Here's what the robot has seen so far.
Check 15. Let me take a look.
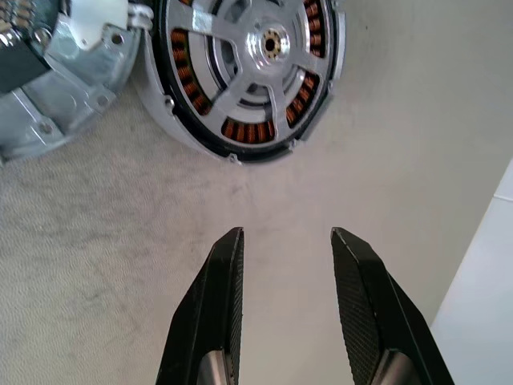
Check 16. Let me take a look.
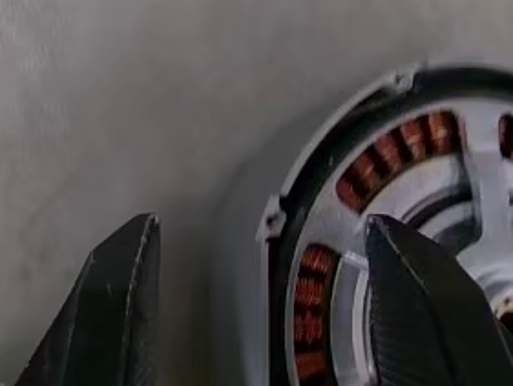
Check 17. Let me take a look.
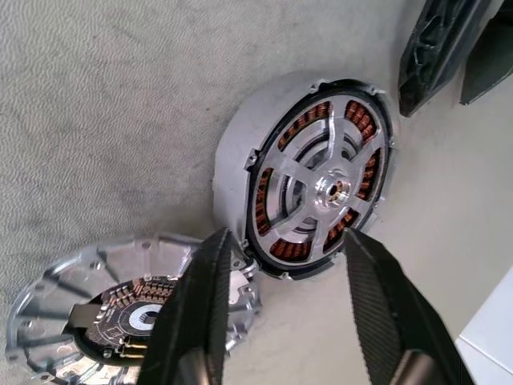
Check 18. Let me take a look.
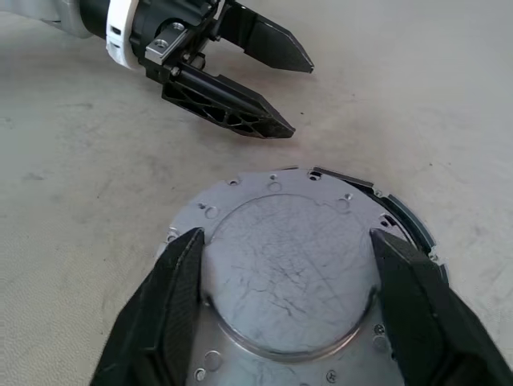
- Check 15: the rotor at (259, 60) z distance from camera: 0.129 m
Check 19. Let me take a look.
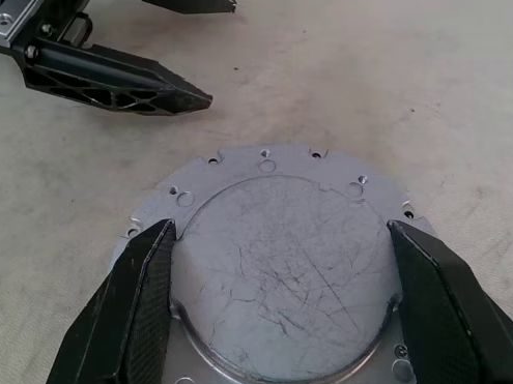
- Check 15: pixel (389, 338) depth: 0.062 m
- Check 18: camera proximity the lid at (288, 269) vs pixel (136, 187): The lid at (288, 269)
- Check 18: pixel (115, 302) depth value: 0.124 m
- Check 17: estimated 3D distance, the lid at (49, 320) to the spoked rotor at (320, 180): 0.109 m
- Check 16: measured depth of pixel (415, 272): 0.085 m
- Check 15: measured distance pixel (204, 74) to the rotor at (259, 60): 0.025 m
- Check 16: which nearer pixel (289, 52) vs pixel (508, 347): Pixel (508, 347)
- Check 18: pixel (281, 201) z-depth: 0.116 m
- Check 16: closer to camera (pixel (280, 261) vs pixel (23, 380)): Pixel (23, 380)
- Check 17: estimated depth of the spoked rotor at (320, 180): 0.133 m
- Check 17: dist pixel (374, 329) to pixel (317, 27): 0.118 m
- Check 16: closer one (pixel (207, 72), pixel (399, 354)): Pixel (399, 354)
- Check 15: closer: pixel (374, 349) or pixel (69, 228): Pixel (374, 349)
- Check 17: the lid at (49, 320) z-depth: 0.097 m
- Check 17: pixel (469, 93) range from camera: 0.208 m
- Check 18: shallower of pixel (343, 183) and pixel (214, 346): Pixel (214, 346)
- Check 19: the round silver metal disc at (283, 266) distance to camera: 0.102 m
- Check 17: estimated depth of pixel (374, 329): 0.076 m
